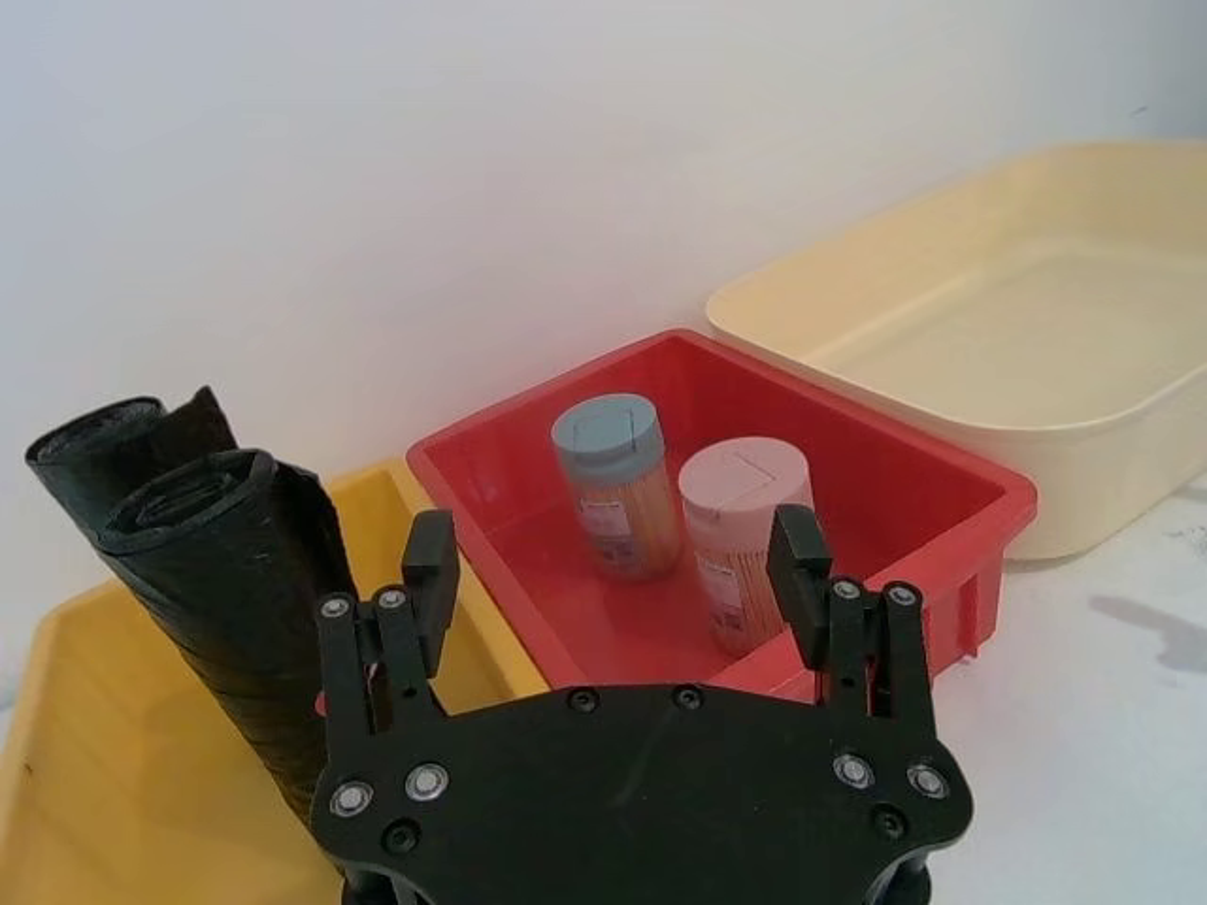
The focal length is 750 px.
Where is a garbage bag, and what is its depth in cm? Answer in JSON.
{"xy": [236, 585], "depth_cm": 19.1}
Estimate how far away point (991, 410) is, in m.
0.418
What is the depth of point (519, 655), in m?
0.251
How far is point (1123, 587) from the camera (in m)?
0.299
